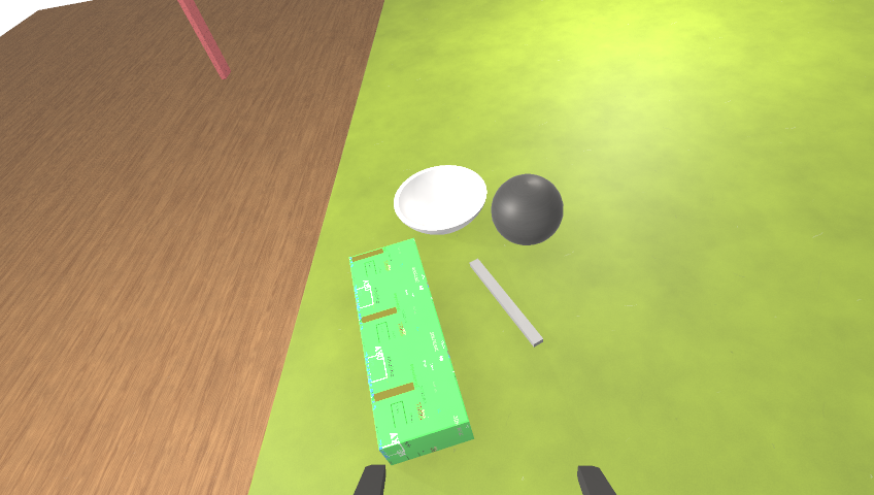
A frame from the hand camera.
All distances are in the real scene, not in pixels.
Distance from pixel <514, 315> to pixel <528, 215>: 0.087 m
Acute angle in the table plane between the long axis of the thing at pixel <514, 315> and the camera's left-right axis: 62 degrees
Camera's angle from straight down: 42 degrees
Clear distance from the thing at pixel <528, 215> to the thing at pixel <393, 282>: 0.076 m
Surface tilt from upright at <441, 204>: 89 degrees
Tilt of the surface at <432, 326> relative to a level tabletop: 0 degrees
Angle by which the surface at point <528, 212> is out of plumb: 40 degrees
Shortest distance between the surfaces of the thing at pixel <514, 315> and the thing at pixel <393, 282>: 0.044 m
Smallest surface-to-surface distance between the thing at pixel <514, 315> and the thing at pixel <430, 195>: 0.034 m
